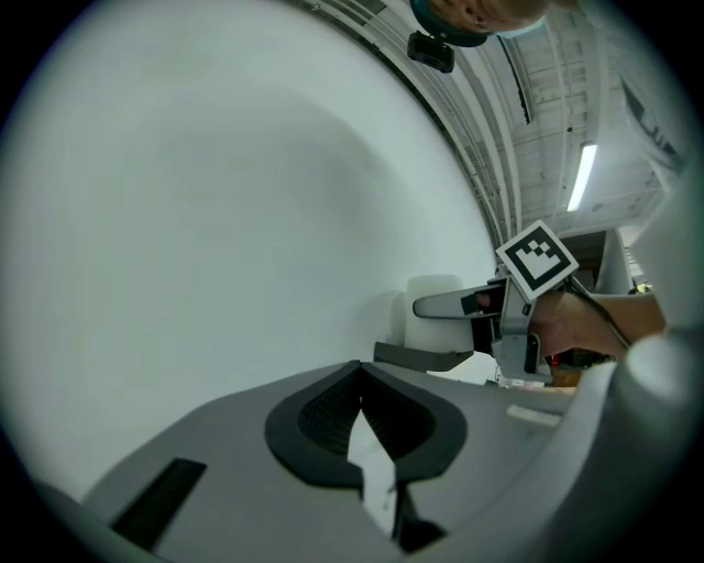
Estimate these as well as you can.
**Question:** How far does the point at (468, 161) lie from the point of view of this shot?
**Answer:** 1061mm.

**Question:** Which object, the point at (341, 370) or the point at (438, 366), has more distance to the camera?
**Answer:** The point at (438, 366).

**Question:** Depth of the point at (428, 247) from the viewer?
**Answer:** 380mm.

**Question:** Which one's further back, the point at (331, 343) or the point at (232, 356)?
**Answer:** The point at (331, 343).

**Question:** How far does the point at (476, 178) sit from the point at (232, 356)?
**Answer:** 1966mm.

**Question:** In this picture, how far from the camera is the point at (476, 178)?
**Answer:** 1209mm.

